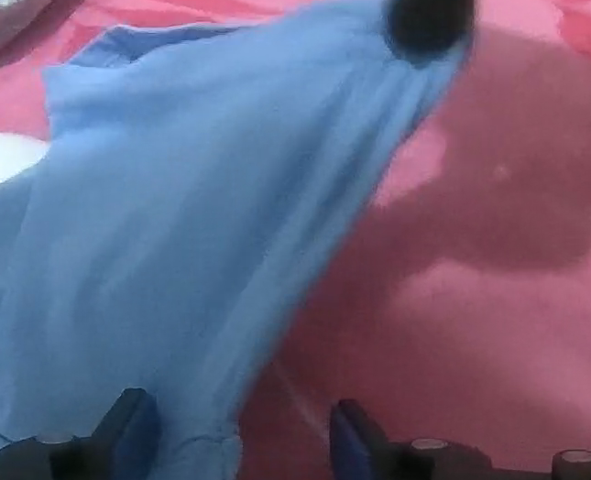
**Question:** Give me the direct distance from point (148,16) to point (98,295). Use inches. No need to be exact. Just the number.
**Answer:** 7

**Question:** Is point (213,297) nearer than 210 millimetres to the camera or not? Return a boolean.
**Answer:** true

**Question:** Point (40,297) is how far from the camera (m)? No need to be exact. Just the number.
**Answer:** 0.16

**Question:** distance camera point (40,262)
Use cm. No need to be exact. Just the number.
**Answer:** 17

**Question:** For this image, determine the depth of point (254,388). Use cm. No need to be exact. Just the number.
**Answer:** 18

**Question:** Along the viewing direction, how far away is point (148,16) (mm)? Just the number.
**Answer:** 305

